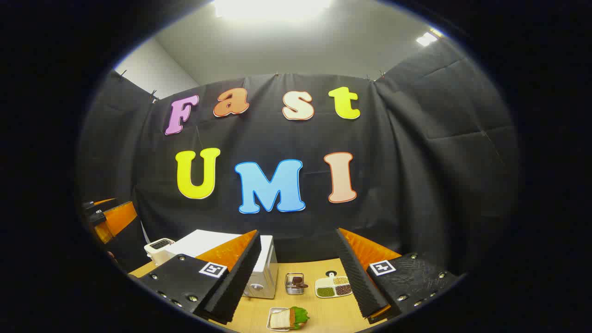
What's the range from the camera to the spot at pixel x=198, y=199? ~68 cm
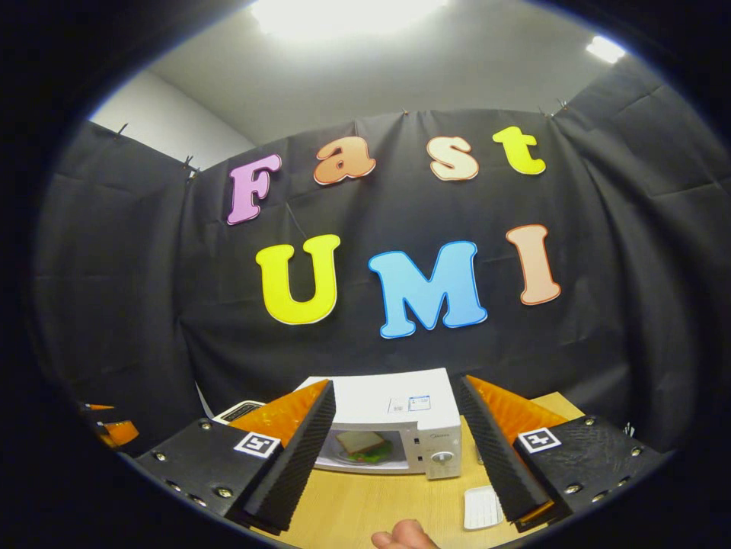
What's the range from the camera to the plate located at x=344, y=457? ~47 cm
